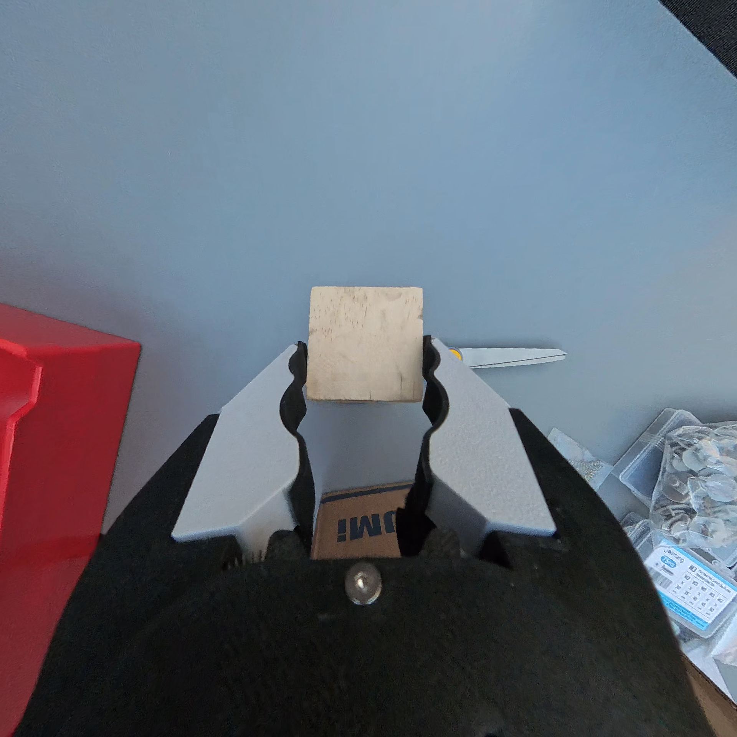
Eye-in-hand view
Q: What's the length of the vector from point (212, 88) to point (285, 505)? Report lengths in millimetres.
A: Looks like 281 mm.
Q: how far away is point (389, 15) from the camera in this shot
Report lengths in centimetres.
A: About 21.4 cm from the camera.
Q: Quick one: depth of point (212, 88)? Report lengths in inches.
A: 8.4 in.
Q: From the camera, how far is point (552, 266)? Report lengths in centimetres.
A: 24.9 cm, roughly.
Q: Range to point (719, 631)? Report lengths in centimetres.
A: I'd estimate 29.2 cm.
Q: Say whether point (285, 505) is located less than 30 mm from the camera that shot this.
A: No
